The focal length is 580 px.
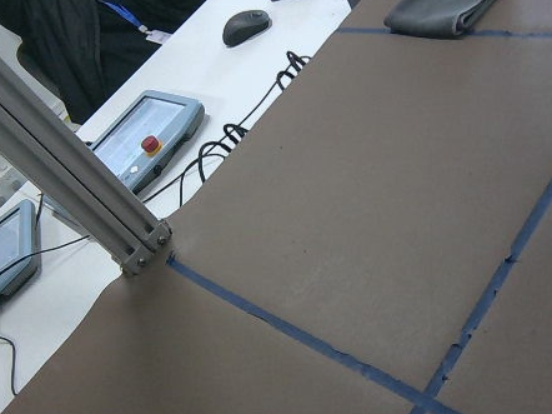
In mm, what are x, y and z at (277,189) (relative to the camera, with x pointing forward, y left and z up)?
(637, -2, 19)

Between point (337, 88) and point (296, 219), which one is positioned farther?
point (337, 88)

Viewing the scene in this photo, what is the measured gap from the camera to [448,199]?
506mm

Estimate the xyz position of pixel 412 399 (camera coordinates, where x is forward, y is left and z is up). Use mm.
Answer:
(402, -96, -135)

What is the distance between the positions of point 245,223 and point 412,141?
0.195 metres

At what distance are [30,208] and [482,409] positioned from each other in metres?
0.967

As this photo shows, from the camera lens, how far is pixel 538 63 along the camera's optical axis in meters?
0.562

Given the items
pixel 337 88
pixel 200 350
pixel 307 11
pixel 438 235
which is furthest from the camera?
pixel 307 11

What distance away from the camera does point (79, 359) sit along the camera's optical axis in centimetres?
61.6

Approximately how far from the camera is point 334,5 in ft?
3.511

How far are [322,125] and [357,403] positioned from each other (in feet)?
1.136

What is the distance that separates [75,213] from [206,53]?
0.705m

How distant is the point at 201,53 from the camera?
123.2 cm

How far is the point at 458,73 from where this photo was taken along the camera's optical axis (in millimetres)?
613

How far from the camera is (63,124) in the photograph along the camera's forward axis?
1.865ft

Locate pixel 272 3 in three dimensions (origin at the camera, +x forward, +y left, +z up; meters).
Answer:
(1.216, 0.006, 0.425)

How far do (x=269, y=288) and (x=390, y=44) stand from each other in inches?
14.12

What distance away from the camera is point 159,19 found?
5.301 feet

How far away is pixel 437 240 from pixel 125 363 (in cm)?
32.4

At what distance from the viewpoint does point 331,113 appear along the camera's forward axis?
68.2 cm

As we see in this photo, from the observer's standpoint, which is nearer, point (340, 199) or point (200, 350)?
point (200, 350)

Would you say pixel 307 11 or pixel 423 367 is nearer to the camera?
pixel 423 367

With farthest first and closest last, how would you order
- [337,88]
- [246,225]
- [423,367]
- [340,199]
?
[337,88], [246,225], [340,199], [423,367]
